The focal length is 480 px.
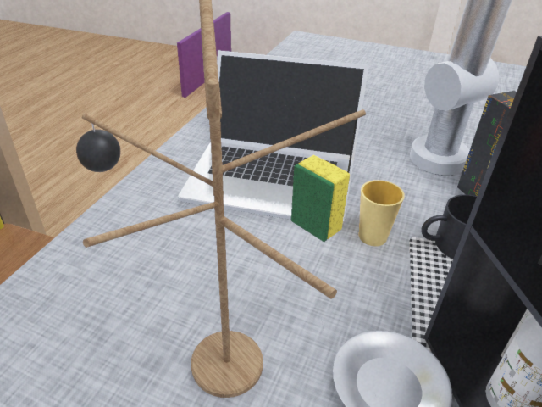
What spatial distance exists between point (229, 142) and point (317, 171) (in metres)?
0.587

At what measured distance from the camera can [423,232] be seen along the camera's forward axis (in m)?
0.839

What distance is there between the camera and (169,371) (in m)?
0.654

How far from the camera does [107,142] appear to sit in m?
0.453

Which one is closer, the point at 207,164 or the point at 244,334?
the point at 244,334

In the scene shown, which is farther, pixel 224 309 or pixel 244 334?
pixel 244 334

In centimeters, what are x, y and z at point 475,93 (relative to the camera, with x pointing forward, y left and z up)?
(93.9, -39.4, 21.2)

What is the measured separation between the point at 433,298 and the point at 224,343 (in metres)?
0.352

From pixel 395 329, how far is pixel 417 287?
96mm

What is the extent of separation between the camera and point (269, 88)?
1.056 m

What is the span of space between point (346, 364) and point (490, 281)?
0.219m

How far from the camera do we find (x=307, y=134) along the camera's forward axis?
481mm

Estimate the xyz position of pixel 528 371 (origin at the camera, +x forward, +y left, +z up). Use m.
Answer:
(0.552, -0.289, -0.189)

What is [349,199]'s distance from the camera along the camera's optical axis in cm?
96.8

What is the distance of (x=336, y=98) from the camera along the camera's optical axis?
103.5 centimetres

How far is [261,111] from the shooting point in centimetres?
107.1

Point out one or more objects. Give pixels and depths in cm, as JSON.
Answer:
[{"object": "sponge", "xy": [319, 197], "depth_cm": 54.6}, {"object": "bottle", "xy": [529, 370], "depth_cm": 55.0}, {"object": "laptop", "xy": [273, 116], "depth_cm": 106.8}, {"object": "ball", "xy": [98, 150], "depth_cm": 44.8}]

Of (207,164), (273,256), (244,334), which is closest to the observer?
(273,256)
